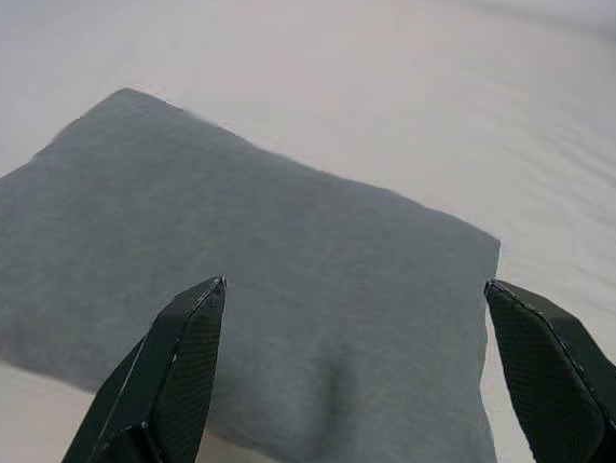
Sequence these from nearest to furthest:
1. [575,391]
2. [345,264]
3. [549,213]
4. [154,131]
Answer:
[575,391]
[345,264]
[154,131]
[549,213]

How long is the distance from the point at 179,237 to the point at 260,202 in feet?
0.193

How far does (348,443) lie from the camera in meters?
0.241

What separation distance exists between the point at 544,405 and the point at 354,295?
0.189m

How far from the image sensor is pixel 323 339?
9.94 inches

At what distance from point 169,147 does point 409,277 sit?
0.192 m

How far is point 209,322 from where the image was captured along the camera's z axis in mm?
100

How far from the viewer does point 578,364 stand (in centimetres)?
7.4

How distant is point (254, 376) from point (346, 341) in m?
0.056

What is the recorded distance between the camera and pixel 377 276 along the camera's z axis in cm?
28.5

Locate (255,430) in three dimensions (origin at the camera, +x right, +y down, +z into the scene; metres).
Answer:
(-0.030, 0.111, 0.246)

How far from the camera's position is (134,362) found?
0.078m

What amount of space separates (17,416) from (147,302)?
0.145 m

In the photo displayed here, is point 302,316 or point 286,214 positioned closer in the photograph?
point 302,316

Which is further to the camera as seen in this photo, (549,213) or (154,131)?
(549,213)

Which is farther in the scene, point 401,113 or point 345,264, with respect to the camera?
point 401,113

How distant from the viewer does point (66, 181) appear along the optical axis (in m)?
0.288

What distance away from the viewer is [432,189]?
52.2 centimetres

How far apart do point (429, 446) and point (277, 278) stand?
5.09 inches

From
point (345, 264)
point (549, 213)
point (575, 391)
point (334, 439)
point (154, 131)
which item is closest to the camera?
point (575, 391)

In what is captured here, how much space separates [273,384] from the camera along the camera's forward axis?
242mm

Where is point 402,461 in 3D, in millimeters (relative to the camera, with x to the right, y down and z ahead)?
(53, 128, 243)

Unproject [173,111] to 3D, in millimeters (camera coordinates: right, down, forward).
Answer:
(-115, -102, 381)
